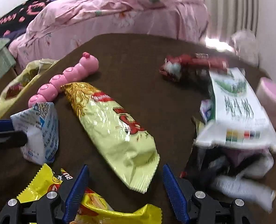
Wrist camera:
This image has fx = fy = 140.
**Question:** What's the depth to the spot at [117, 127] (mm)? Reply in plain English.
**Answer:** Relative to the camera, the spot at [117, 127] sits at a depth of 120mm.

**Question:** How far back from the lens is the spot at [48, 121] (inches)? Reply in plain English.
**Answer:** The distance from the camera to the spot at [48, 121] is 5.2in.

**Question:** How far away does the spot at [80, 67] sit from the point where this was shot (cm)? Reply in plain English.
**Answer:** The distance from the camera to the spot at [80, 67] is 21.3cm.

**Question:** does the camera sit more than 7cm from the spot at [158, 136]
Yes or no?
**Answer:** yes

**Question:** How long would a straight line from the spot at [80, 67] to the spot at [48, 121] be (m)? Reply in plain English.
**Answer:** The spot at [80, 67] and the spot at [48, 121] are 0.117m apart.

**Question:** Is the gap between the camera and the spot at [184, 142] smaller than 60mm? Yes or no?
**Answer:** no

